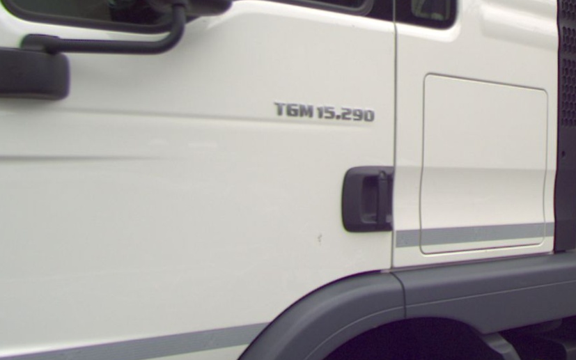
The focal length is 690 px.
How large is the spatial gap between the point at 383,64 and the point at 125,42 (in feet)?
2.25

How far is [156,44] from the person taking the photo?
143cm

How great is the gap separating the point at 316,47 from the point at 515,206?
0.97 meters

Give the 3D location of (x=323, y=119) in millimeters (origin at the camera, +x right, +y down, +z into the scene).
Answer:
(99, -155, 1864)

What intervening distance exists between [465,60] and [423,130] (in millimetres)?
257

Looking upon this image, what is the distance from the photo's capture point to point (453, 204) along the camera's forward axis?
6.64ft

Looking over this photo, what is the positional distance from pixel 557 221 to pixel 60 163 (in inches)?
64.4

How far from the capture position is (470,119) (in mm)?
2093

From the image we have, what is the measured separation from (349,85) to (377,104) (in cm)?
12

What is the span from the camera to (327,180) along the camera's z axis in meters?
1.81

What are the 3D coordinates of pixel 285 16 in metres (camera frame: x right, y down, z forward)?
(0.00, -0.41, 1.86)

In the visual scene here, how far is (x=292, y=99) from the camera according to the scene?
6.33 ft

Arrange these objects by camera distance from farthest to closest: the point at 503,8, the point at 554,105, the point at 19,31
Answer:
the point at 554,105 → the point at 503,8 → the point at 19,31

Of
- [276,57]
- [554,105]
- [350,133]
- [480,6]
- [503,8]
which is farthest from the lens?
[554,105]

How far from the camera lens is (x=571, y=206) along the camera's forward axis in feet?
8.27

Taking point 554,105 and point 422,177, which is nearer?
point 422,177

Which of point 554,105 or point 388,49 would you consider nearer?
point 388,49

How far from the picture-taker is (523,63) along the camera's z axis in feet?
7.63

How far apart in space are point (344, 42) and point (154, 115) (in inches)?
20.4

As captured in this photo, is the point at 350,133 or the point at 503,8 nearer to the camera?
the point at 350,133

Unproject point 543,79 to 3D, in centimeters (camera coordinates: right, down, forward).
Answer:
(93, -36, 242)

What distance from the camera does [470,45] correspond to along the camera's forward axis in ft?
6.82

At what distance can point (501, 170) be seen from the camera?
223cm
